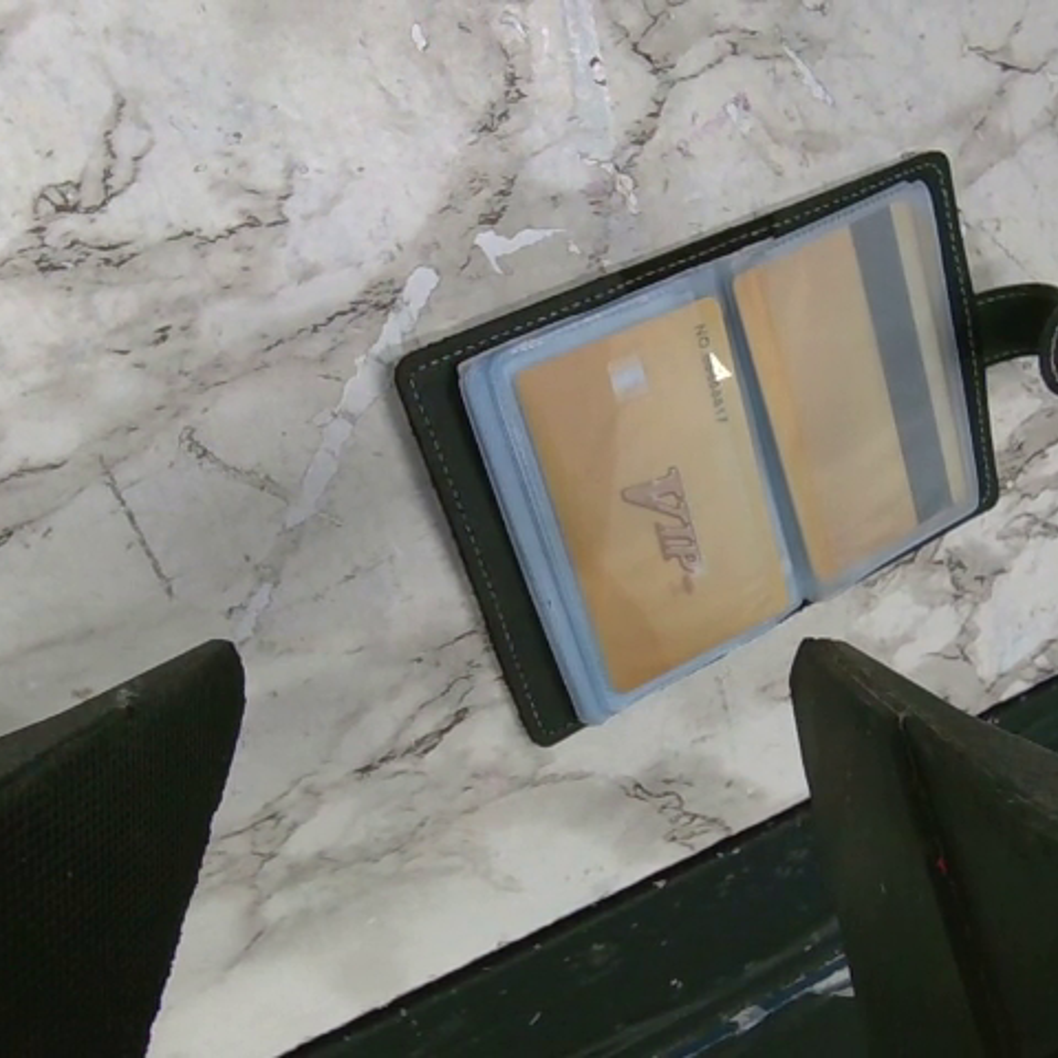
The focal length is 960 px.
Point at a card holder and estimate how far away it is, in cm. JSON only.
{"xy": [702, 430], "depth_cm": 23.0}
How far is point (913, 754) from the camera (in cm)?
10.3
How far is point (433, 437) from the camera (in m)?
0.207
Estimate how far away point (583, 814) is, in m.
0.256
